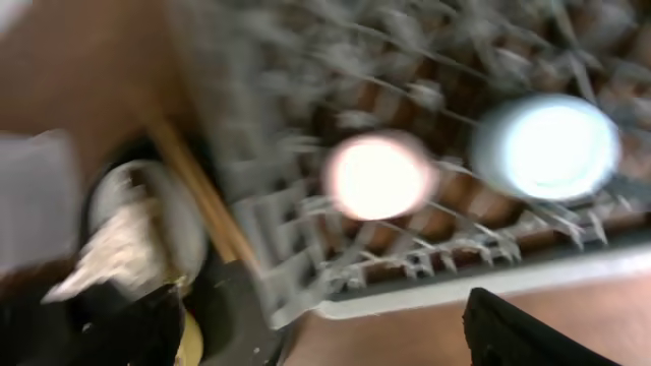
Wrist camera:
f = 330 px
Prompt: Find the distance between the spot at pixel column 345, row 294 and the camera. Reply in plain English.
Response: The spot at pixel column 345, row 294 sits about 333 millimeters away.

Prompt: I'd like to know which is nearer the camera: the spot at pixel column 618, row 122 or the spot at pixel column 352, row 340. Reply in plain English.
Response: Going with the spot at pixel column 618, row 122.

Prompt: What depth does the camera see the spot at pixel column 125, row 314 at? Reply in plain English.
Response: It's roughly 71 millimeters from the lens.

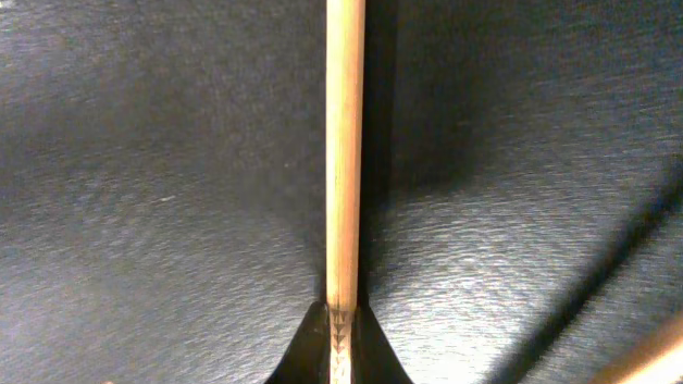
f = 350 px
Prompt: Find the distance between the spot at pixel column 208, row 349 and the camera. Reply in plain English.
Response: The spot at pixel column 208, row 349 sits about 107 millimeters away.

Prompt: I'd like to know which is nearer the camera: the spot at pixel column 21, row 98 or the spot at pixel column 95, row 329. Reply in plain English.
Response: Going with the spot at pixel column 21, row 98.

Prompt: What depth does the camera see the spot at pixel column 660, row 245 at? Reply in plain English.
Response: It's roughly 81 millimeters from the lens.

